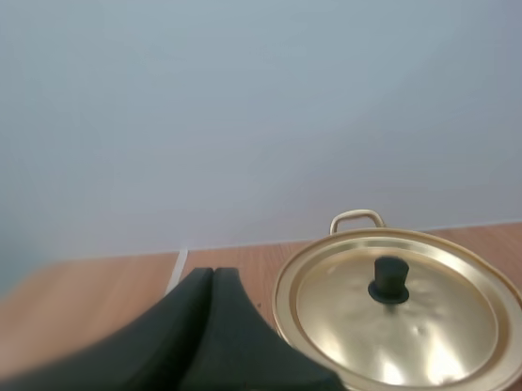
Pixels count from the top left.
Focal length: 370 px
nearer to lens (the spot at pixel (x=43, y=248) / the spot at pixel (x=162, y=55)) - the spot at pixel (x=162, y=55)
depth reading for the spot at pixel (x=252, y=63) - 15.4 inches
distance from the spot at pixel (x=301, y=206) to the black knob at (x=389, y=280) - 8.9 inches
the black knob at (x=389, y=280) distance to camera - 9.8 inches
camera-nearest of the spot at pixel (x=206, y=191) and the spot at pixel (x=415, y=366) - the spot at pixel (x=415, y=366)
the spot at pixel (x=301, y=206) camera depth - 18.4 inches
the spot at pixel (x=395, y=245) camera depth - 12.8 inches
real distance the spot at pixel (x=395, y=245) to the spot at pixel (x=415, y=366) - 5.0 inches
